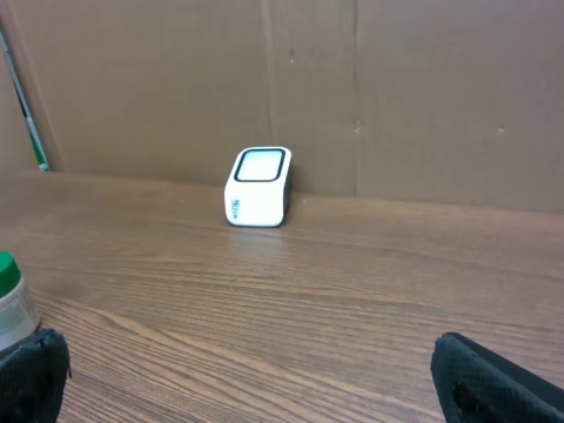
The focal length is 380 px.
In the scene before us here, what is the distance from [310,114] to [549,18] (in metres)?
0.32

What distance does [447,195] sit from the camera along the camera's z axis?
59.1 centimetres

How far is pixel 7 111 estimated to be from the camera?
93.6 cm

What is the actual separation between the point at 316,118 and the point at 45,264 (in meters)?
0.46

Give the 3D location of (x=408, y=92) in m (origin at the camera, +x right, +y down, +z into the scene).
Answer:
(0.178, -0.169, 0.552)

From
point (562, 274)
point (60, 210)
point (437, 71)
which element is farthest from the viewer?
point (60, 210)

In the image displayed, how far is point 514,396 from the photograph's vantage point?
0.07 m

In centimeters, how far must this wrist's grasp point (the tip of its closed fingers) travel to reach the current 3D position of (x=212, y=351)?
27.5

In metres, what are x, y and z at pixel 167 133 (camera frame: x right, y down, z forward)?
(-0.234, -0.160, 0.762)

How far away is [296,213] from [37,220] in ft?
1.54

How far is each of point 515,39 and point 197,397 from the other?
0.53 metres

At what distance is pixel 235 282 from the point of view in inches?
17.47

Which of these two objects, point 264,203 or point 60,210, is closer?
point 264,203

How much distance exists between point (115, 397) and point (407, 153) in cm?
49.4

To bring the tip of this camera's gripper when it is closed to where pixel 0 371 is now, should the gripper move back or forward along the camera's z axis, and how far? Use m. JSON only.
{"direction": "back", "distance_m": 0.027}

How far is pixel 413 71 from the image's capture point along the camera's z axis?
538 mm

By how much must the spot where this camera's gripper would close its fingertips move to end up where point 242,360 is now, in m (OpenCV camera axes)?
(-0.028, 0.097, 0.242)

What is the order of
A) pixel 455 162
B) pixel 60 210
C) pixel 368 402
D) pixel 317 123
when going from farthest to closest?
pixel 60 210 > pixel 317 123 > pixel 455 162 > pixel 368 402

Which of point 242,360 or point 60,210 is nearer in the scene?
point 242,360

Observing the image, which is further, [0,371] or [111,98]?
[111,98]

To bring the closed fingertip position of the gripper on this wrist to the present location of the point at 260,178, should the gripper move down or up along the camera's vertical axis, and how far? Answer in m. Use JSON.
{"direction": "up", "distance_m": 0.084}

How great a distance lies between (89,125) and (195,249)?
1.731 ft

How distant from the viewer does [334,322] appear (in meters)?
0.37

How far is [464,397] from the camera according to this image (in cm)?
8.5

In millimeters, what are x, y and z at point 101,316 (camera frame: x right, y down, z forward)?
(-197, 115, 401)

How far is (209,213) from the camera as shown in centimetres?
62.9

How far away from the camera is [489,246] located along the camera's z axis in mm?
481
